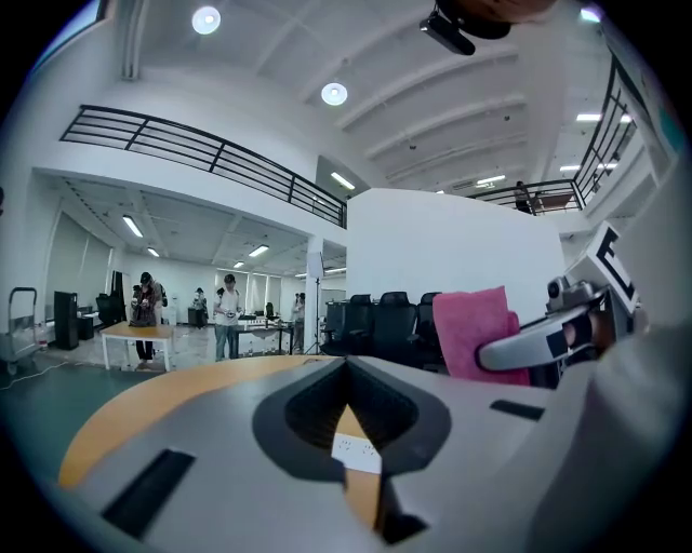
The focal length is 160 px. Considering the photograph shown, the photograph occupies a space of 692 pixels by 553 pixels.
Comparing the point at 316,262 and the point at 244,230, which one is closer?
the point at 316,262

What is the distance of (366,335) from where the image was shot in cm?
182.3

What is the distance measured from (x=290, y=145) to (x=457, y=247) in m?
4.092

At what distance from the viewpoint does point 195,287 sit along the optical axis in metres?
4.033

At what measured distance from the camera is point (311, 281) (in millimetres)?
3148

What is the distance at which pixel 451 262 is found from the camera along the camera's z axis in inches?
95.18

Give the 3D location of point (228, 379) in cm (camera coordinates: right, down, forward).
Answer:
(-39.0, 34.5, 42.2)

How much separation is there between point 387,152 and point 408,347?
5.502 meters

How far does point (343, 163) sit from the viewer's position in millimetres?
4097

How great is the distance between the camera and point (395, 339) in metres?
1.775

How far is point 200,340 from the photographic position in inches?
124.90

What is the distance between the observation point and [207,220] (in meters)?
2.448

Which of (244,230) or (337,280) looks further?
(337,280)

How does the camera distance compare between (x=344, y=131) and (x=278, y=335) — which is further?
(x=344, y=131)

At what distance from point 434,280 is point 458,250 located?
655 millimetres

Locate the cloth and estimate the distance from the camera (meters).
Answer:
(482, 331), 0.116 meters

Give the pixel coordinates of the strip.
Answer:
(357,453)

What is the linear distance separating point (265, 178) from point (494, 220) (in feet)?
13.543

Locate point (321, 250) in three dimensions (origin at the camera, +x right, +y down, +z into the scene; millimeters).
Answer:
(-513, -555, 3397)
